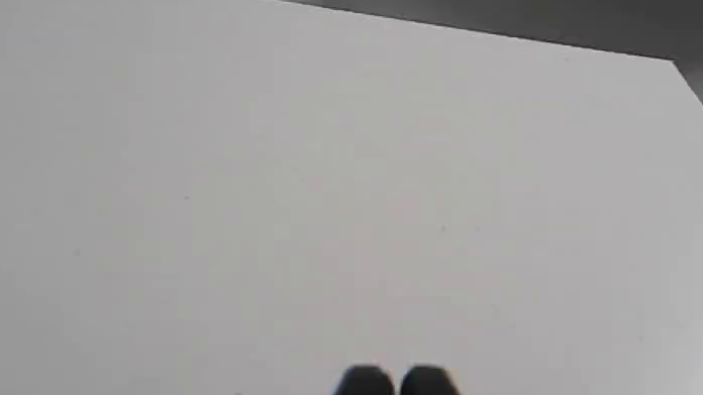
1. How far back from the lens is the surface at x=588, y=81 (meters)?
~0.672 metres
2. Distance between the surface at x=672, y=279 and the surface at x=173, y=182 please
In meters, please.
~0.264 metres
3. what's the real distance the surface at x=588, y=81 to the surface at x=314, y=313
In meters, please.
~0.367 metres
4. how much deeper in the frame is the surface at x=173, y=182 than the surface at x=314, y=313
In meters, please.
~0.060 metres
